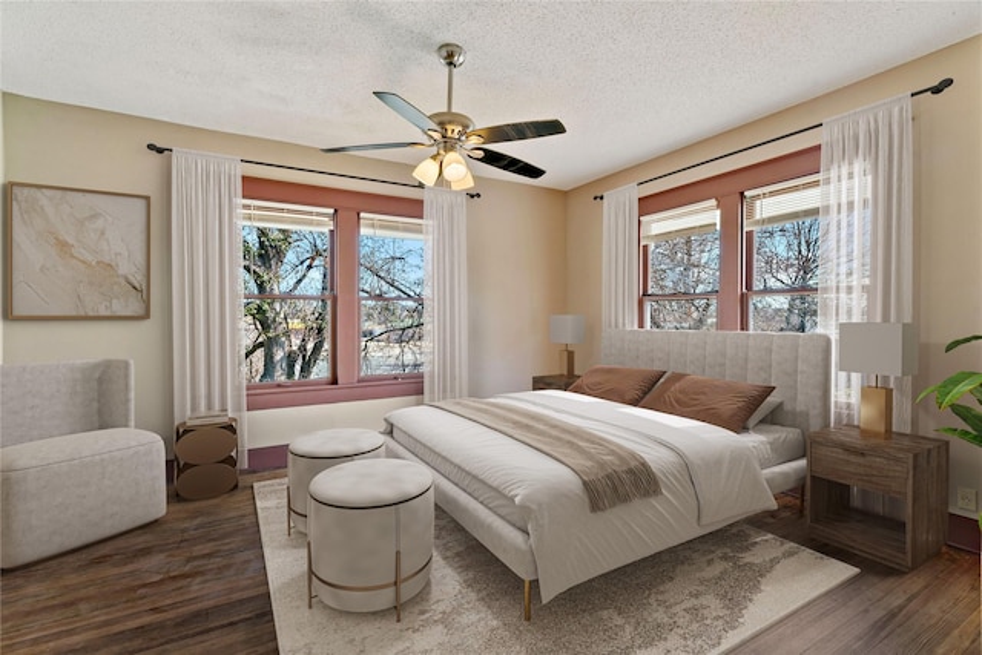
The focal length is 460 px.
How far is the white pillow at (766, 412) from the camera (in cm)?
314.1
